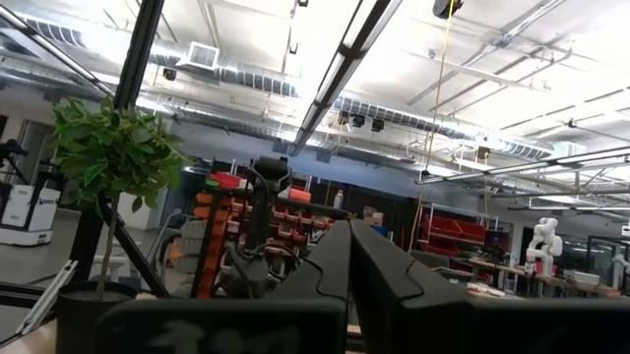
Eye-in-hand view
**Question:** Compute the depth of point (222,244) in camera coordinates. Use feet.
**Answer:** 8.3 feet

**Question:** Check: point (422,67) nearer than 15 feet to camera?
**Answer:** Yes

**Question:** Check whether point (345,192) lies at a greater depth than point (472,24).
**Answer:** Yes

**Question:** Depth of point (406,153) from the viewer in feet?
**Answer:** 16.7 feet

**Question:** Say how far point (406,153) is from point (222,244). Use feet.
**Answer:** 11.5 feet

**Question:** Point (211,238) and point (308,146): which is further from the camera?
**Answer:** Point (308,146)

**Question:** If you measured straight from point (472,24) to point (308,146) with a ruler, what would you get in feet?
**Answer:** 9.6 feet

